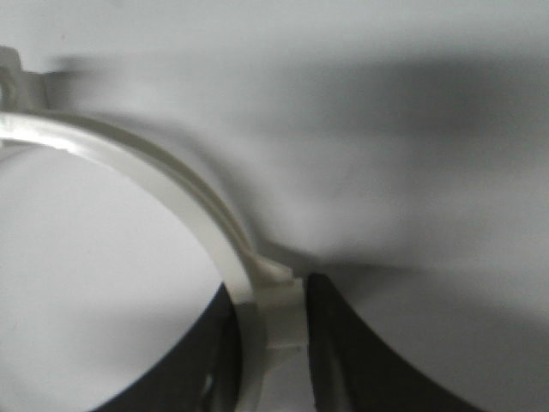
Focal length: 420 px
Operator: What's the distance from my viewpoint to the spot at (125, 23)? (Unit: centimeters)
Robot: about 11.7 centimeters
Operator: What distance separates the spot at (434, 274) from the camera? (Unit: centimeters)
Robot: about 11.9 centimeters
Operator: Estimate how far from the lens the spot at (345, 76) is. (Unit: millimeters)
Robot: about 114 millimeters
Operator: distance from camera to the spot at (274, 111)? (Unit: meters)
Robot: about 0.117 meters
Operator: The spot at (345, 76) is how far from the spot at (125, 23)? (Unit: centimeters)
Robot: about 6.2 centimeters
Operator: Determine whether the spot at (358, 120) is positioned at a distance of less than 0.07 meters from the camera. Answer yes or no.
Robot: no
